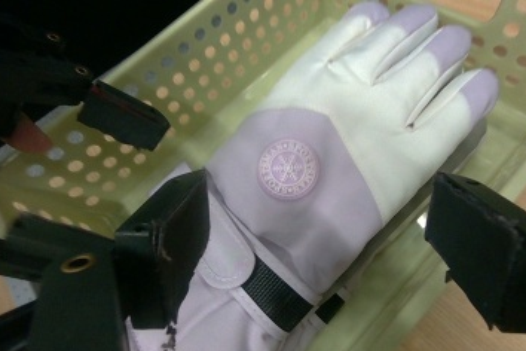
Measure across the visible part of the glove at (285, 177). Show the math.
Physical size ≈ 8.5 cm
Opposite edges: (236, 134), (363, 246)
Apparent size = sqrt((363 - 236)^2 + (246 - 134)^2) = 169 px
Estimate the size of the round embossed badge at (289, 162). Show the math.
Physical size ≈ 2.8 cm
Opposite edges: (289, 140), (289, 198)
Apparent size = 198 - 140 = 58 px
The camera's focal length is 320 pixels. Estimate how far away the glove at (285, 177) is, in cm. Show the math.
Distance = focal length * physical size / apparent size = 320 * 8.5 / 169 = 16.1 cm
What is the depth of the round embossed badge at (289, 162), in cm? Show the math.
Distance = focal length * physical size / apparent size = 320 * 2.8 / 58 = 15.4 cm
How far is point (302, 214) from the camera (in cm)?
15.2
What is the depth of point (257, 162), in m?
0.157
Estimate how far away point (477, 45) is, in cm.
20.9
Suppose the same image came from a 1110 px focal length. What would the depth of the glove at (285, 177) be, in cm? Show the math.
Distance = focal length * physical size / apparent size = 1110 * 8.5 / 169 = 55.8 cm
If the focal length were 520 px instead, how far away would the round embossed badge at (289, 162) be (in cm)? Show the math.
Distance = focal length * physical size / apparent size = 520 * 2.8 / 58 = 25.1 cm
